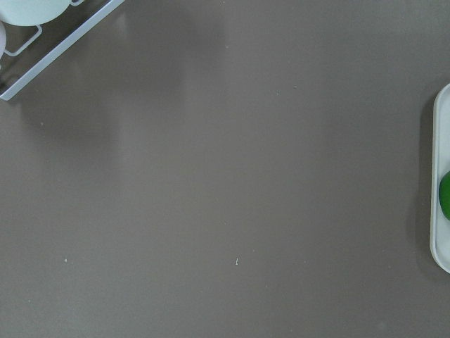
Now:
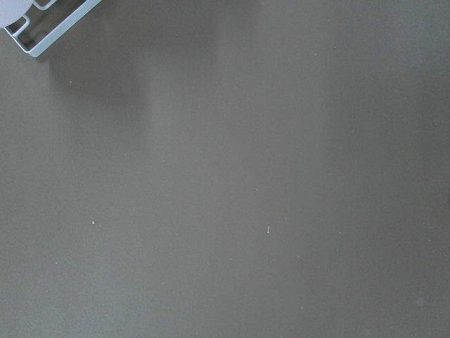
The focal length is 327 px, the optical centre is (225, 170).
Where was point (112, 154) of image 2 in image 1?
[83, 193]
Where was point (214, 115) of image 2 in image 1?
[181, 153]
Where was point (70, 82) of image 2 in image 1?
[42, 124]
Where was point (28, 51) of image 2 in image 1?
[1, 94]
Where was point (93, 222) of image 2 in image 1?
[65, 260]
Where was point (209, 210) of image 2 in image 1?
[178, 245]
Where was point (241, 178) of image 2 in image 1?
[209, 213]
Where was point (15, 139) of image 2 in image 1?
out of view
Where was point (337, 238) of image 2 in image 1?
[302, 268]
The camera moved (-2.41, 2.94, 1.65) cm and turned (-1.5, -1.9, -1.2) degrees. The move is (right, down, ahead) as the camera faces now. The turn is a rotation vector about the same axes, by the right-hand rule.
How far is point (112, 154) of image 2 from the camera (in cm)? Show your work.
In image 1: (83, 193)
Lens distortion: small
With the camera's turn undone = (83, 193) rotated by (1.5, 1.9, 1.2) degrees = (96, 181)
Shift in y = 181 − 154 = 27 px
Pixels from centre = 181 − 170 = 11 px
Depth = (focal length × move down − pixels from centre × move ahead) ÷ shift = (327 × 2.94 − 11 × 1.65) ÷ 27 = (961.38 − 18.15) ÷ 27 = 943.23 ÷ 27 = 34.9 cm
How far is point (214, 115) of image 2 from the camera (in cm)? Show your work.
In image 1: (181, 153)
Lens distortion: small
With the camera's turn undone = (181, 153) rotated by (1.5, 1.9, 1.2) degrees = (192, 144)
Shift in y = 144 − 115 = 29 px
Pixels from centre = 144 − 170 = -26 px
Depth = (focal length × move down − pixels from centre × move ahead) ÷ shift = (327 × 2.94 − (-26) × 1.65) ÷ 29 = (961.38 − (-42.9)) ÷ 29 = 1004.28 ÷ 29 = 34.6 cm
